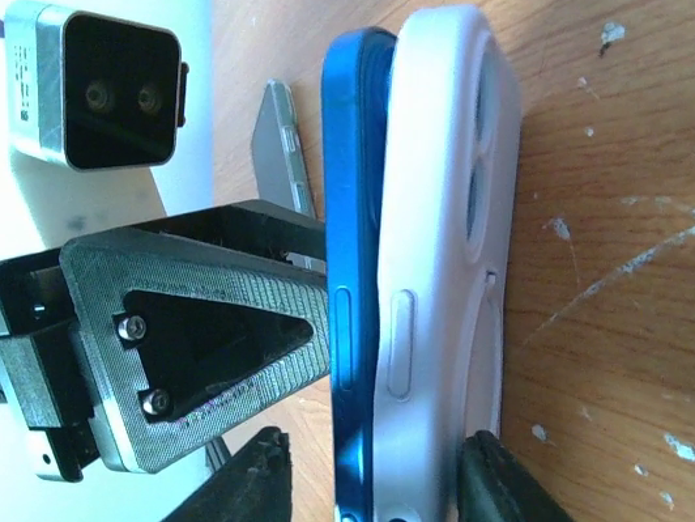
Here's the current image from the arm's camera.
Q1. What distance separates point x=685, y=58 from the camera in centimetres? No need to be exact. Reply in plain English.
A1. It's 10 cm away.

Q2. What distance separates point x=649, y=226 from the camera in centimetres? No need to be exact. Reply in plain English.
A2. It's 11 cm away.

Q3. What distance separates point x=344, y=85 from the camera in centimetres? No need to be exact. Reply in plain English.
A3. It's 8 cm away.

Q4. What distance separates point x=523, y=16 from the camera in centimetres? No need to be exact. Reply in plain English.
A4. It's 14 cm away.

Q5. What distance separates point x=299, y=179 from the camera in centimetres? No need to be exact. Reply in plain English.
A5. It's 30 cm away.

